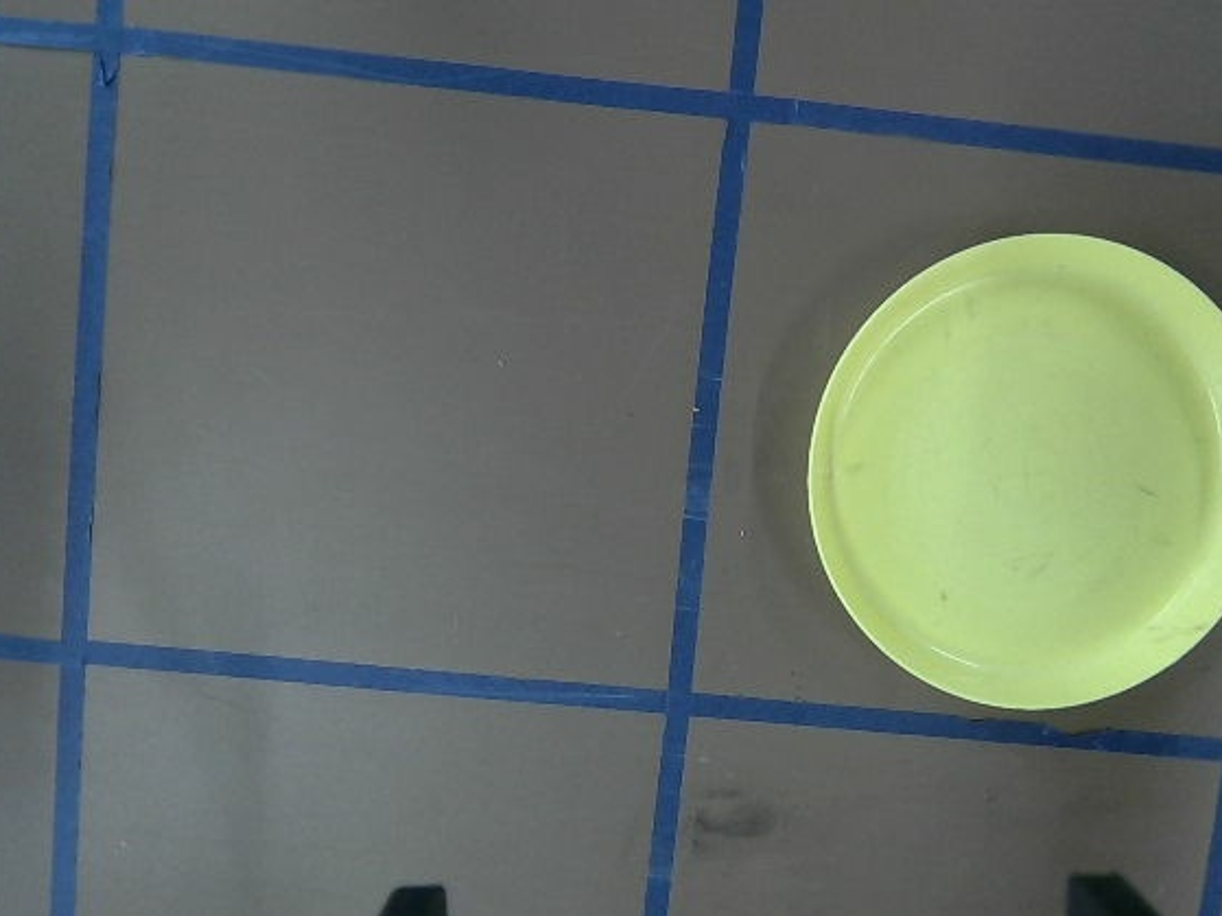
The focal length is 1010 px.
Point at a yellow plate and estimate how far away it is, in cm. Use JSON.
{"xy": [1046, 471], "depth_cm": 40.4}
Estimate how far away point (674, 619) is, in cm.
40.9
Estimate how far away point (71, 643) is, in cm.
40.2
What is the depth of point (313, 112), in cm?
38.4
